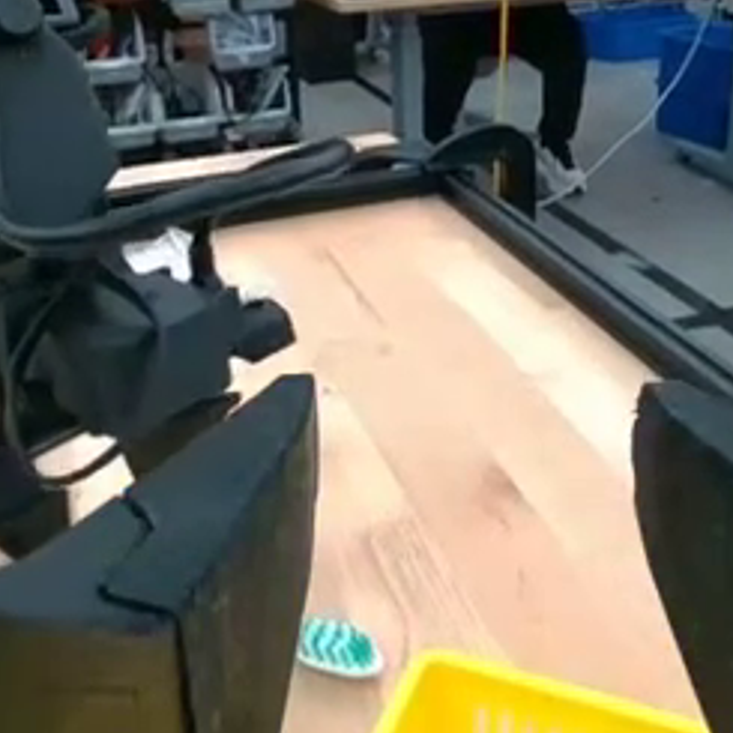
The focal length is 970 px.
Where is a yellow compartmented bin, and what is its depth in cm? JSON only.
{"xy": [486, 722], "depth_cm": 27.2}
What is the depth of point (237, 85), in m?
2.413
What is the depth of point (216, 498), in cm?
7.4
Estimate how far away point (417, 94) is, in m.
2.808
